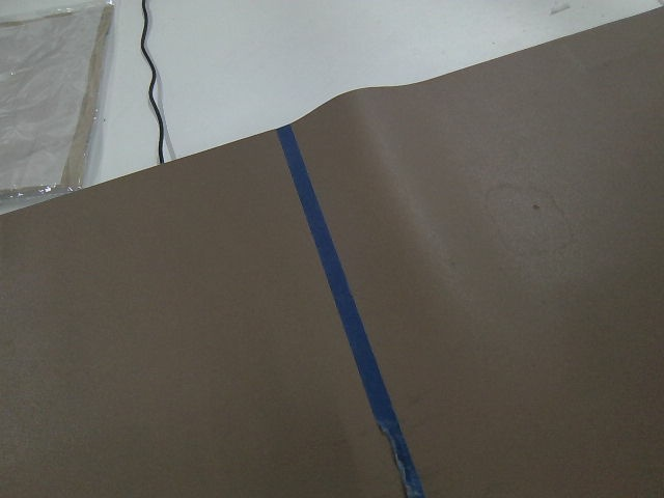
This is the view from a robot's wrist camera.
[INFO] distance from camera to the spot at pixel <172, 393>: 25.2 cm.
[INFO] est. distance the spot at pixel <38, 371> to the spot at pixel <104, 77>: 37.4 cm.
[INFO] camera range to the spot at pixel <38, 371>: 26.7 cm.
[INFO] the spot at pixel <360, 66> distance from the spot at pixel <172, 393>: 37.1 cm.
